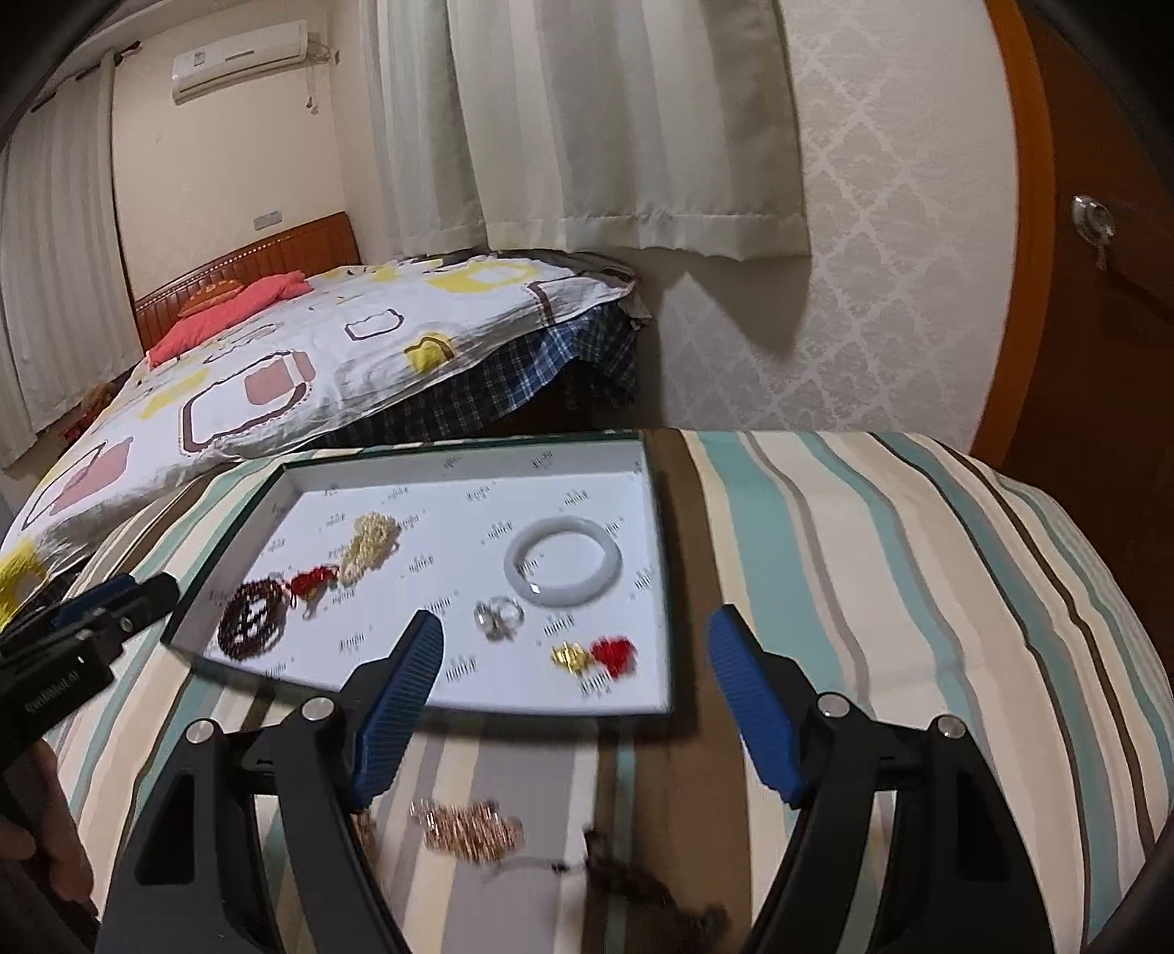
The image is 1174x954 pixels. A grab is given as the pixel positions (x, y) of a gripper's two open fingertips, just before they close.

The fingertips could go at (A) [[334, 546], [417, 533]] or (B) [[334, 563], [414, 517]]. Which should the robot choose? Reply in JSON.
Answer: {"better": "A", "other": "slips"}

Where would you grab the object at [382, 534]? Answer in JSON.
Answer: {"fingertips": [[334, 541], [415, 540]]}

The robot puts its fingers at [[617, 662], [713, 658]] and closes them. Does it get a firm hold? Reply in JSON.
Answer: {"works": true}

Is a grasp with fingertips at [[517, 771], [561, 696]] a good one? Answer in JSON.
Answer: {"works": true}

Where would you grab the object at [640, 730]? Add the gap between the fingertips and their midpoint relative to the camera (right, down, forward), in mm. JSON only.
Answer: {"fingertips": [[632, 674], [699, 721]], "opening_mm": 41, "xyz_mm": [44, 91, 194]}

